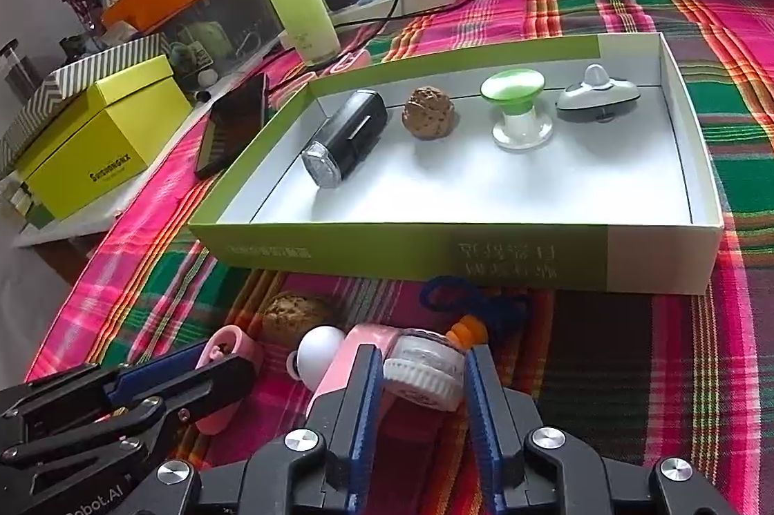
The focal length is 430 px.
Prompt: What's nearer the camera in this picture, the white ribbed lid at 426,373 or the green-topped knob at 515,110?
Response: the white ribbed lid

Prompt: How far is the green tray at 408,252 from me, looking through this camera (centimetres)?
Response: ~15.9 cm

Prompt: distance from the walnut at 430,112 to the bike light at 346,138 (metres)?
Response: ~0.050 m

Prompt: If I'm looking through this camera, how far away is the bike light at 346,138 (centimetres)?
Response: ~23.4 cm

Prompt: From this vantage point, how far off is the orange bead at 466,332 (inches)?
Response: ~5.3 in

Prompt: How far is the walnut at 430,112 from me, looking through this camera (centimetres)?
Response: ~22.2 cm

